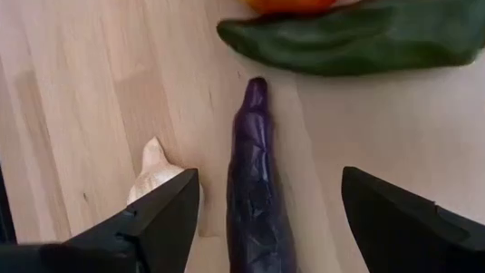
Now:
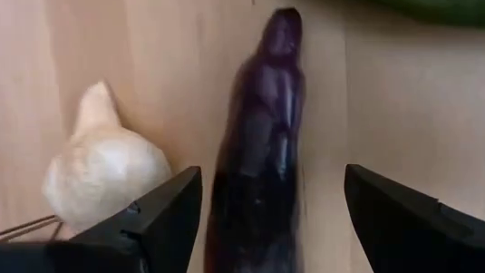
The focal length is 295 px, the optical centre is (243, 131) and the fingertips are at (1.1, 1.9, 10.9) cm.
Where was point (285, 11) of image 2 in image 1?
[254, 79]
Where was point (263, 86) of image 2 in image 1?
[247, 125]
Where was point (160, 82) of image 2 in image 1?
[190, 131]
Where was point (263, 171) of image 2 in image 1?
[253, 177]
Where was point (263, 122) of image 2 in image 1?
[250, 147]
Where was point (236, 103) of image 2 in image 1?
[233, 138]
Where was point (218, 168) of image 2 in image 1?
[227, 180]
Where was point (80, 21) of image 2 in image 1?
[138, 102]
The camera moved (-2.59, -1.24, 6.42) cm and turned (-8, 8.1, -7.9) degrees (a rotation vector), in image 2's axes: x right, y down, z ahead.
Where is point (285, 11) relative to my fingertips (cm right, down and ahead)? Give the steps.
Match in image 1: (254, 79)
Lens distortion: small
Corrected for the turn = (254, 79) rotated by (8, -8.1, 7.9) degrees = (222, 34)
Disparity in x = 222 - 285 = -63 px
Pixels from centre = 222 - 243 = -21 px
Depth = (focal length * move right - pixels from centre * move ahead) / disparity = (295 * (-2.59) - (-21) * 6.42) / (-63) = (-764.05 - (-134.82)) / (-63) = -629.23 / (-63) = 10.0 cm
Right of the camera = (x - centre x) * depth / focal length = (285 - 243) * 10.0 / 295 = 1.4 cm
Down from the camera = (y - centre y) * depth / focal length = (11 - 131) * 10.0 / 295 = -4.1 cm
From the fingertips = (right, down, depth) - fingertips = (1.4, -4.1, 10.0) - (1.1, 1.9, 10.9) = (0.3, -6.0, -0.9) cm
If I closed now, would that point be between the fingertips? no
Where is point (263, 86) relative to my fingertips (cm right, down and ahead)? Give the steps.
Match in image 1: (247, 125)
Lens distortion: small
Corrected for the turn = (247, 125) rotated by (8, -8.1, 7.9) degrees = (209, 81)
Disparity in x = 209 - 263 = -54 px
Pixels from centre = 209 - 243 = -34 px
Depth = (focal length * move right - pixels from centre * move ahead) / disparity = (295 * (-2.59) - (-34) * 6.42) / (-54) = (-764.05 - (-218.28)) / (-54) = -545.77 / (-54) = 10.1 cm
Right of the camera = (x - centre x) * depth / focal length = (263 - 243) * 10.1 / 295 = 0.7 cm
Down from the camera = (y - centre y) * depth / focal length = (86 - 131) * 10.1 / 295 = -1.5 cm
From the fingertips = (right, down, depth) - fingertips = (0.7, -1.5, 10.1) - (1.1, 1.9, 10.9) = (-0.4, -3.4, -0.8) cm
If I closed now, would that point be between the fingertips? no
